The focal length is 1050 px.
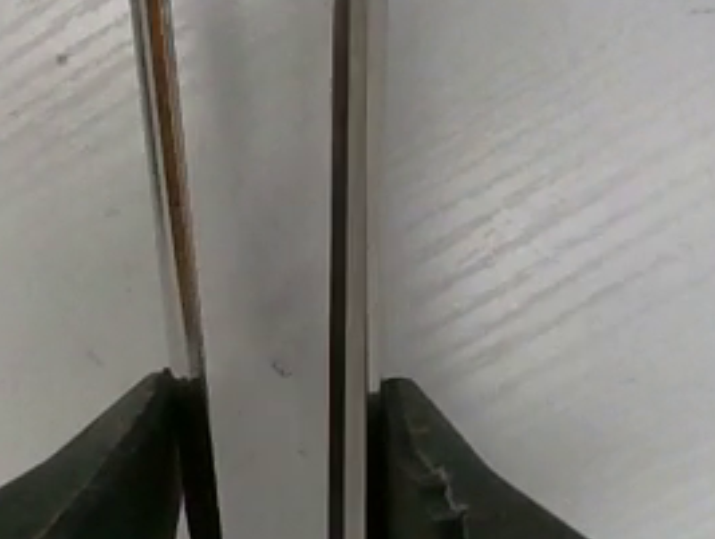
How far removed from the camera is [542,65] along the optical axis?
0.155 m

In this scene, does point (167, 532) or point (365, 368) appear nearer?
point (167, 532)

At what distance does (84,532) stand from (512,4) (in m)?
0.099

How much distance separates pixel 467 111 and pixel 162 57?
0.149 feet

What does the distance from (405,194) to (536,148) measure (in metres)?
0.021

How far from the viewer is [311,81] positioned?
0.154 m

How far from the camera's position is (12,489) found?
0.100 m

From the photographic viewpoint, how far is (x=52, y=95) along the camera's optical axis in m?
0.153

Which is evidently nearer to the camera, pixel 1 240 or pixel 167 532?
pixel 167 532

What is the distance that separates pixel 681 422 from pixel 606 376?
0.049 ft

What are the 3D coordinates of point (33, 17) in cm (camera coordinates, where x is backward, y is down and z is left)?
(-15.0, -3.6, 4.7)

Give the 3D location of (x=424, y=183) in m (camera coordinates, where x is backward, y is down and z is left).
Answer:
(-0.159, -0.013, -0.010)

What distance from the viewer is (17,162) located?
15.5cm

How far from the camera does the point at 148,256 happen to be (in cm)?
15.9

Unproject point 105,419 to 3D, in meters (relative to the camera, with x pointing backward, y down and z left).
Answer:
(-0.125, 0.018, 0.030)

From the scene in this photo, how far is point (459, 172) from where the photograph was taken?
159mm

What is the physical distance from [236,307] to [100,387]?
1.01 inches

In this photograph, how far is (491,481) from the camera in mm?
105

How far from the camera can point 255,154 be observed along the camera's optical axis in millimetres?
156
